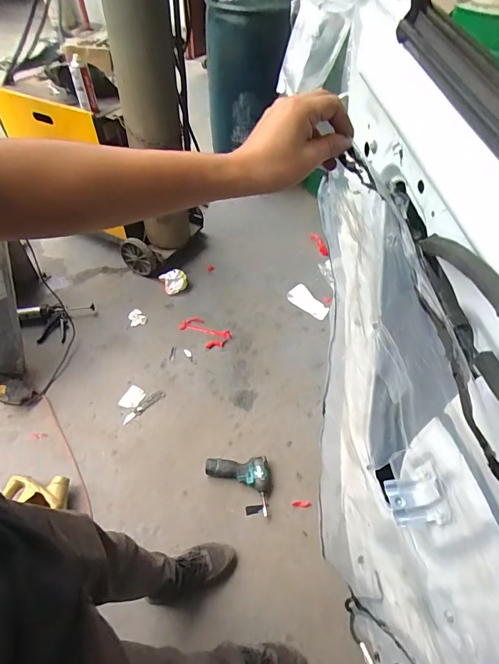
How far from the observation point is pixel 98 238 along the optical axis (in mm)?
1941

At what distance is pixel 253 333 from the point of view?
5.623ft

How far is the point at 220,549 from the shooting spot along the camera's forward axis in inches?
44.73

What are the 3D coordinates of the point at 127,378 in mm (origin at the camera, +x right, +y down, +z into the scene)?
(-484, 184, 1549)

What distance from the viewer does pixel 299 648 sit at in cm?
105.5

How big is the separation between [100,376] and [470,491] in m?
1.431

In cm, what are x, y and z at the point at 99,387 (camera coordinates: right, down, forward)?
(-58.3, 21.7, 152.5)

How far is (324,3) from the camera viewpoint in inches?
73.50

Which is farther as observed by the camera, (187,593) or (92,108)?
(92,108)

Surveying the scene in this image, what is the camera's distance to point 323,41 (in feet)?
5.979

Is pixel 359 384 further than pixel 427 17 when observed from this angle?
Yes

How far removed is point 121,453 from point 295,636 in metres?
0.761

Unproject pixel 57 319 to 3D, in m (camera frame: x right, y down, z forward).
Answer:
(-0.834, -0.056, 1.704)

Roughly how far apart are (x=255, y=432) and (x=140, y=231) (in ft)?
3.564

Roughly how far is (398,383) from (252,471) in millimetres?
970

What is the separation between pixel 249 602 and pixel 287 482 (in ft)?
1.166

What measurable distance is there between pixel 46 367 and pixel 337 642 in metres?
1.402

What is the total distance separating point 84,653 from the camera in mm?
469

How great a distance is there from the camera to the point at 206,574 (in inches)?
42.95

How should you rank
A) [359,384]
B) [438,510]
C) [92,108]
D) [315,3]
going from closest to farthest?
1. [438,510]
2. [359,384]
3. [92,108]
4. [315,3]

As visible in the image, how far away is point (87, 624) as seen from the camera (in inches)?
19.06

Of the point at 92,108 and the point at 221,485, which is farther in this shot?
the point at 92,108

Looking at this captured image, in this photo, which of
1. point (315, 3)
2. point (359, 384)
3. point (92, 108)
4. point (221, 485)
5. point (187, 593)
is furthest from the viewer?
point (315, 3)
